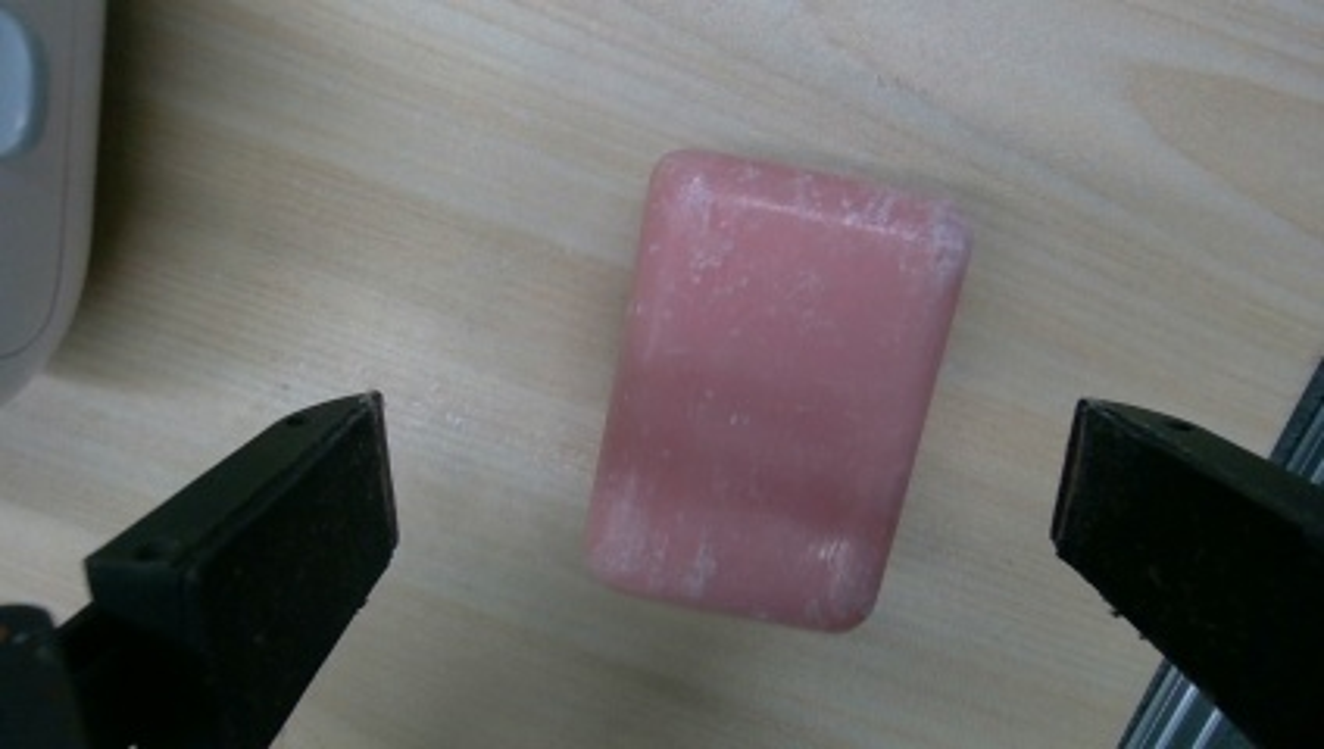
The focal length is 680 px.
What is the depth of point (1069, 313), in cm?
13.4
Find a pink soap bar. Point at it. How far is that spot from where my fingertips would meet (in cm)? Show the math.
Where the fingertips would meet: at (714, 413), depth ≈ 11.2 cm
Pink soap bar: at (775, 407), depth ≈ 10.9 cm
Ahead = object depth − fingertip depth = 10.9 − 11.2 = -0.3 cm
Right of the fingertips ≈ 1.0 cm
Down from the fingertips ≈ -0.1 cm
Total distance = √(ahead² + right² + down²) = √((-0.3)² + 1.0² + (-0.1)²) = 1.0 cm
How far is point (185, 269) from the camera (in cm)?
14.0
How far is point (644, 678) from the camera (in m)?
0.151
